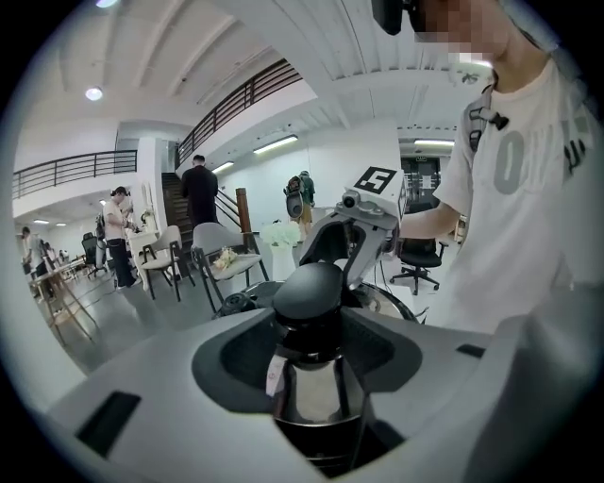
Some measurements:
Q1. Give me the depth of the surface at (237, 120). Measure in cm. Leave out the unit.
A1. 218

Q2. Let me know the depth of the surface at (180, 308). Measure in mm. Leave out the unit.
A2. 1062

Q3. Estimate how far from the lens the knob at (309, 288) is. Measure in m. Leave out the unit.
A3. 0.13

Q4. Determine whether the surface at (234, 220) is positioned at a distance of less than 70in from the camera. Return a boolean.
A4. false

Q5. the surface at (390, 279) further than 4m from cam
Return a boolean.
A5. false

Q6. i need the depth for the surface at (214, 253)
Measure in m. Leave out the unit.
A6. 1.04

